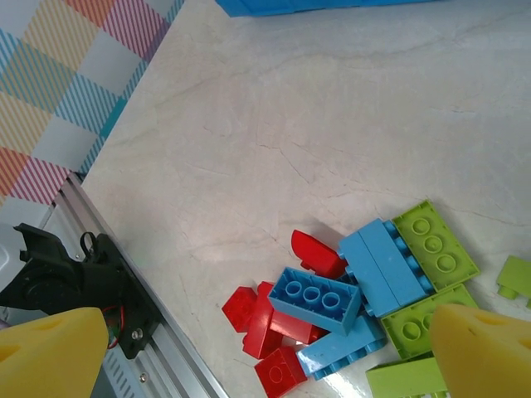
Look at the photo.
### Seen from the reverse side of a transparent slide of this photo, which side of the small green brick located at (513, 279) is the red lego located at (319, 259) on: left or right?
Right

### If the hand sits mid-frame, which side of it, left or right, has more room to spare because of the small green brick located at (513, 279)?
Left

### If a vertical line swept across the image from left to right, which would it hit last: the red lego located at (319, 259) or the lime green lego located at (443, 259)?
The lime green lego

